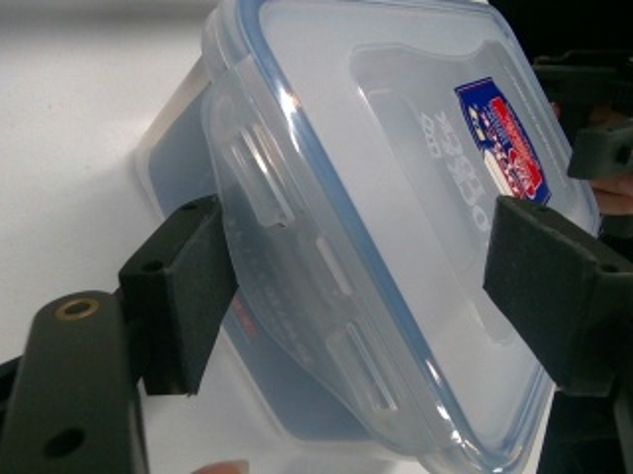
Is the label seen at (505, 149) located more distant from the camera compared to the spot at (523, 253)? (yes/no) Yes
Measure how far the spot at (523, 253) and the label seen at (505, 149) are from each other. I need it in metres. Somewhere around 0.060 metres.
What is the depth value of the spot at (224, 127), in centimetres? The camera is 7.8 centimetres from the spot at (224, 127).
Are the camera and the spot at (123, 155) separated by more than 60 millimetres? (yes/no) Yes
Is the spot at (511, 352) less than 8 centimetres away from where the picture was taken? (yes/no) No
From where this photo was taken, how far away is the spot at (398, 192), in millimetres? Roughly 95 millimetres from the viewpoint.
